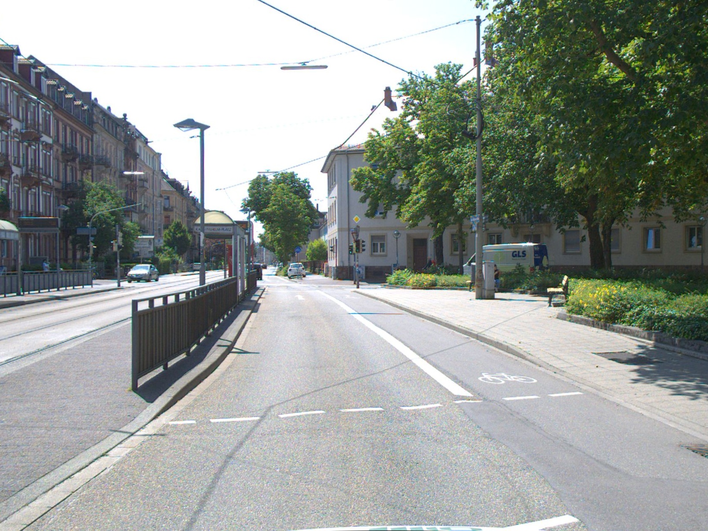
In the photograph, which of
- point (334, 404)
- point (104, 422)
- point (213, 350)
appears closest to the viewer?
point (104, 422)

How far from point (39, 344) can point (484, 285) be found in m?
16.8

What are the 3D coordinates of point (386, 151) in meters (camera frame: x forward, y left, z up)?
(51.95, -2.35, 7.95)

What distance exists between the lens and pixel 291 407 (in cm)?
786

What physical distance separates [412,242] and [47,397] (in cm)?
5159

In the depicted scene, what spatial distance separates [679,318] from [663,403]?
16.8 ft

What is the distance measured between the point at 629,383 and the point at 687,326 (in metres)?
3.36

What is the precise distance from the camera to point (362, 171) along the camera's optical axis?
53.1m

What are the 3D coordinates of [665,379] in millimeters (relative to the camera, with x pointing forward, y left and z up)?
(9639, -4279, -1491)

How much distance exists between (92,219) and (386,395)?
66.8 metres

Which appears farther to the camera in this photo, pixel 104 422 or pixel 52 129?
pixel 52 129

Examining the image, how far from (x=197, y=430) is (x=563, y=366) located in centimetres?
640

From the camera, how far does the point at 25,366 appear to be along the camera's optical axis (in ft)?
31.7

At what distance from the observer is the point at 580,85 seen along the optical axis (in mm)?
12857

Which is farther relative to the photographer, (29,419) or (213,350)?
(213,350)

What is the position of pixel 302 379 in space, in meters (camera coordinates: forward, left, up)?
(9.72, 0.70, -1.47)

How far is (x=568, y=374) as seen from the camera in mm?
10366

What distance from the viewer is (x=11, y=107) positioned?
58.7 meters

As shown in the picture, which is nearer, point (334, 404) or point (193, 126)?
point (334, 404)

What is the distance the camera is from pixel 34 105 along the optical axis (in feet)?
211

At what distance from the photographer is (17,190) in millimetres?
60169

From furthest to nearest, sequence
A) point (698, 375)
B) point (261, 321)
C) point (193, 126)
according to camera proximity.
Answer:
1. point (261, 321)
2. point (193, 126)
3. point (698, 375)

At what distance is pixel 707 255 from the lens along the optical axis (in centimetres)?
4340
